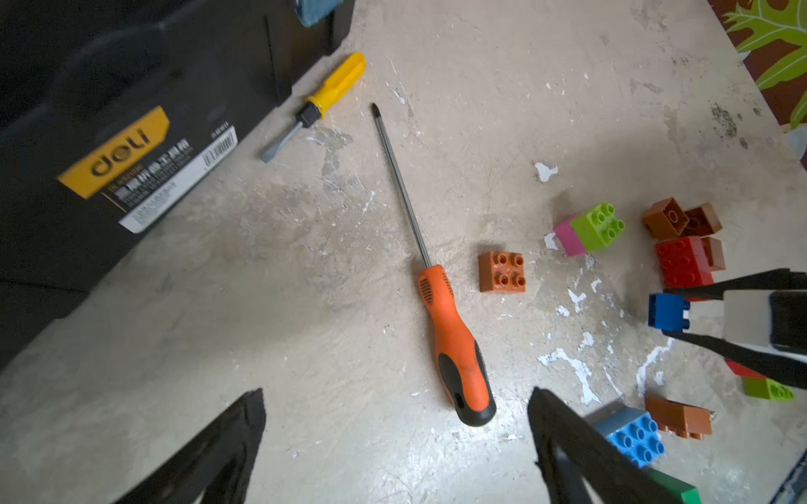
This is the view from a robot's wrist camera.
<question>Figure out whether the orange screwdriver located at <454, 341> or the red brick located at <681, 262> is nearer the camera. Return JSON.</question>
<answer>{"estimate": "orange screwdriver"}</answer>
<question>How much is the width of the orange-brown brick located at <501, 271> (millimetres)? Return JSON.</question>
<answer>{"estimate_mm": 38}</answer>
